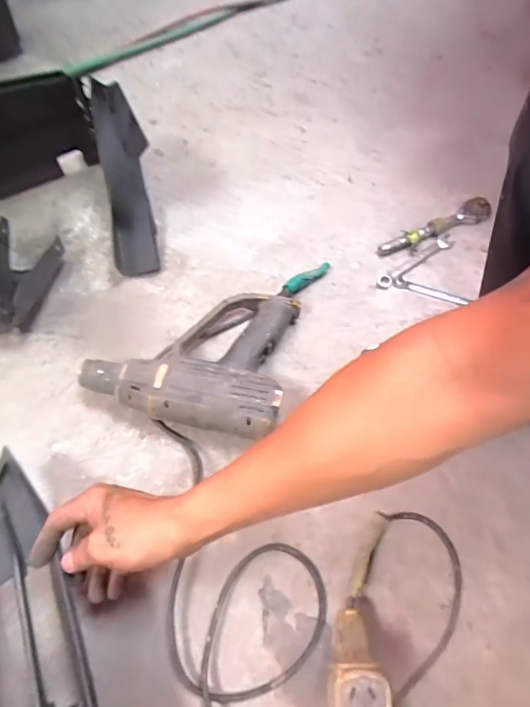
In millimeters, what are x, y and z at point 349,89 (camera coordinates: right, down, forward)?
(146, -457, 824)

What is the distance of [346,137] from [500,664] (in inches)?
29.40

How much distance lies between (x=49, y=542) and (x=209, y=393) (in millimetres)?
205

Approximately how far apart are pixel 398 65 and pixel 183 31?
401 millimetres

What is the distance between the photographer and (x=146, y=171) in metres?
0.74

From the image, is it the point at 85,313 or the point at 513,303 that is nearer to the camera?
the point at 513,303

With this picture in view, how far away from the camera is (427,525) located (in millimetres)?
528

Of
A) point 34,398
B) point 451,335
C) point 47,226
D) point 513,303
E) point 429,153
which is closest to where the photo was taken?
point 513,303

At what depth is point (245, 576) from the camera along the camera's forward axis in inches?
19.58

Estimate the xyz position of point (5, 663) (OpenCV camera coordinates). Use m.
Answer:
(-0.242, 0.289, 0.444)

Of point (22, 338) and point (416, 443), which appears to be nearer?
point (416, 443)

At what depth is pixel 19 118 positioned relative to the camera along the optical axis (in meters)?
0.63

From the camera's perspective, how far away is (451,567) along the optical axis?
51.4 cm

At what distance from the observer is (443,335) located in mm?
286

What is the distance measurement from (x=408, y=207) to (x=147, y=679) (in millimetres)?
683

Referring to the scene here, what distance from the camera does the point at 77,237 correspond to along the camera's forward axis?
68.2 centimetres

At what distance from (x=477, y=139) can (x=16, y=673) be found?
3.005 feet

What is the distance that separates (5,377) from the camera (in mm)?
590

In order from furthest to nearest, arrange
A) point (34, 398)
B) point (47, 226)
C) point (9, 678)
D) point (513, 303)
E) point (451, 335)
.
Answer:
point (47, 226), point (34, 398), point (9, 678), point (451, 335), point (513, 303)

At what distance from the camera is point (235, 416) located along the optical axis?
519 millimetres

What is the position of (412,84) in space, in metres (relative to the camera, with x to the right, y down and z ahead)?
(0.255, -0.468, 0.827)

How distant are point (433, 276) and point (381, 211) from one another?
0.13m
